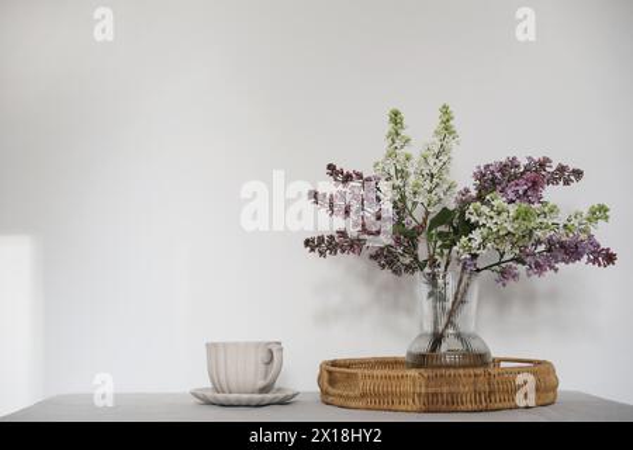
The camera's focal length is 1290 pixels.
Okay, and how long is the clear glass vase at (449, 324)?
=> 0.14 m
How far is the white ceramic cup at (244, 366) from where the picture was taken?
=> 1.87 m
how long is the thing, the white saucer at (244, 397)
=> 0.15 m
